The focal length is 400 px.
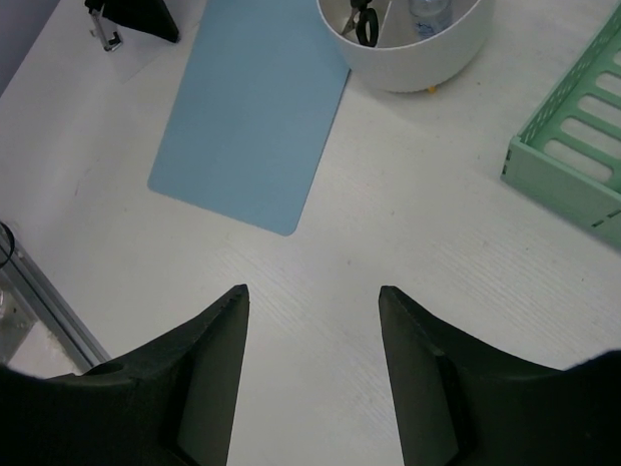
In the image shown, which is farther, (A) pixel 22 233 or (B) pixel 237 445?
(A) pixel 22 233

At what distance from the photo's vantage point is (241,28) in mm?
483

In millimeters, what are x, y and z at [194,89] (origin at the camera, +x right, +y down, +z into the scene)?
(-145, -179, 494)

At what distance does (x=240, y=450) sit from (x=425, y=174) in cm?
33.0

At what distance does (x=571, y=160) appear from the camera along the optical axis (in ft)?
1.083

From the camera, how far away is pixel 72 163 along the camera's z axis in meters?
0.556

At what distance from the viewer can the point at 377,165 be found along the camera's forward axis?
394 mm

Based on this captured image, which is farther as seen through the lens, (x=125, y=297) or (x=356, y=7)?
(x=125, y=297)

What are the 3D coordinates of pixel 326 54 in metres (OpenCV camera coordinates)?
(0.017, -0.197, 0.435)

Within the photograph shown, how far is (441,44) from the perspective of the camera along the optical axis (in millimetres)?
306

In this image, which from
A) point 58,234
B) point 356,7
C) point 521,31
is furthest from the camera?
point 58,234

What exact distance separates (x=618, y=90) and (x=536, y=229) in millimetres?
136

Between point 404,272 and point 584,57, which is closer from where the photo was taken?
point 584,57

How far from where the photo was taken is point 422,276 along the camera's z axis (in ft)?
1.185

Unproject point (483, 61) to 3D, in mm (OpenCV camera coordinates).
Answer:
(166, -164, 372)

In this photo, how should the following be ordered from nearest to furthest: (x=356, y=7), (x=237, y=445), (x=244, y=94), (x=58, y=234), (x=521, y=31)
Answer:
(x=356, y=7) → (x=521, y=31) → (x=237, y=445) → (x=244, y=94) → (x=58, y=234)

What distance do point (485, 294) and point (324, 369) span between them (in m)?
0.165

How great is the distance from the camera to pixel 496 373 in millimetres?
64

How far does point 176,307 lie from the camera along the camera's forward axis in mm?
452

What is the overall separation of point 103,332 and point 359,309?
0.323 meters

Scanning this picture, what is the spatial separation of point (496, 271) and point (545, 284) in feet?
0.129

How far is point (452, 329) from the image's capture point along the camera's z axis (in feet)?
0.318

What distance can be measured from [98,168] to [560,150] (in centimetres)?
54.2
